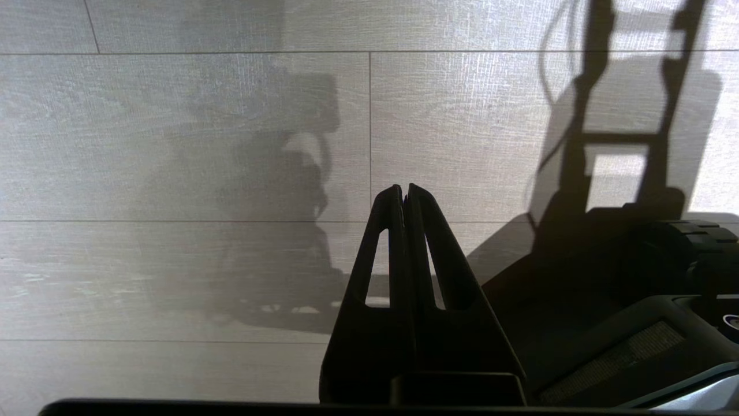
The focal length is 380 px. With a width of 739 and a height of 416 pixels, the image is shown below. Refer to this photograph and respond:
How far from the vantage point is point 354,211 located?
18.10 inches

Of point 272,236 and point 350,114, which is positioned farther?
point 272,236

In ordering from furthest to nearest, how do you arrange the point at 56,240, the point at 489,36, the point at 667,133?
the point at 56,240
the point at 667,133
the point at 489,36

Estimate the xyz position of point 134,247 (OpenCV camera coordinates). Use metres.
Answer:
(-0.315, 0.048, 0.493)

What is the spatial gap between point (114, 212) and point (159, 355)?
240 mm

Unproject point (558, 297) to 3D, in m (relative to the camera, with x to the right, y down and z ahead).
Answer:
(0.248, 0.116, 0.503)

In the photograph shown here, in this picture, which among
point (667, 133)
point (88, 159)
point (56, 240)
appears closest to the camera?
point (667, 133)

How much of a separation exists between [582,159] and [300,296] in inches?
15.31

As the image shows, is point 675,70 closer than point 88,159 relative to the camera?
Yes

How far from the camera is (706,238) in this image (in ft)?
1.222

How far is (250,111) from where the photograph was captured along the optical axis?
414 mm

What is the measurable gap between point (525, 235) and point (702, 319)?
0.204 meters

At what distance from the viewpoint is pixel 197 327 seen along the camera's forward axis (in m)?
0.546

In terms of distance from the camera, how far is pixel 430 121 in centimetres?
41.5

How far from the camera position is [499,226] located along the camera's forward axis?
465 mm

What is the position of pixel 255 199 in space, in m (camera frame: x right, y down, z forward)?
(-0.142, -0.014, 0.457)

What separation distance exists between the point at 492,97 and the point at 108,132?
17.02 inches

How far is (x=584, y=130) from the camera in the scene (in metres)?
0.415

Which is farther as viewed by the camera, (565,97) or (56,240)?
(56,240)

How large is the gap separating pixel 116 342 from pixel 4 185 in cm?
26.1

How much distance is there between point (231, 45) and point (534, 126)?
0.334m

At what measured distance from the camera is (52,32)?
38.8 cm

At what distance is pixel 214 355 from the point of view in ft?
1.864
